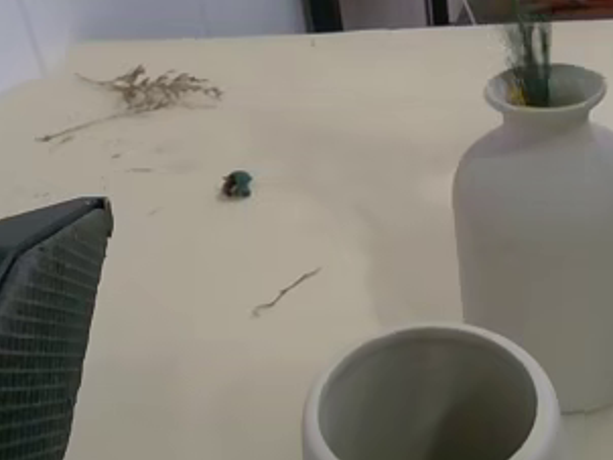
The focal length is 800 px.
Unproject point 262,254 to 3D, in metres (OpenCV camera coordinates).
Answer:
(-0.025, 0.014, 0.467)

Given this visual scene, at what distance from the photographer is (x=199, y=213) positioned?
1.714 feet

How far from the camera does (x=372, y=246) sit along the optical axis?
453 millimetres

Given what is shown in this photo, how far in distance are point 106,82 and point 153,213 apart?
0.295 m

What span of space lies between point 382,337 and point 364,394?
1.6cm

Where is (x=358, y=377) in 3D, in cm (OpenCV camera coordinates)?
(1.4, 3.9, 21.3)

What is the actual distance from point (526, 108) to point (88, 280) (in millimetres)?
213

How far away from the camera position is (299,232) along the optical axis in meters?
0.481

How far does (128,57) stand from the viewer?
827mm

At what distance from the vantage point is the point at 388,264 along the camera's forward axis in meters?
0.436

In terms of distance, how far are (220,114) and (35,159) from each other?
0.154 m

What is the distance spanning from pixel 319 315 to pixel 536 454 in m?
0.245

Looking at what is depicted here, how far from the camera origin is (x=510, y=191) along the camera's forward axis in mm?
286

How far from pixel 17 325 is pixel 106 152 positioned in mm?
584

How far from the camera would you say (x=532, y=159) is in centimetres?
28.3

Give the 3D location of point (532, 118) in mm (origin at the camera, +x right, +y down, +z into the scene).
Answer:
(79, -39, 276)

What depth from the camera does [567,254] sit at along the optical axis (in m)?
0.287

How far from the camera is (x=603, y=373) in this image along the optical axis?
317 millimetres
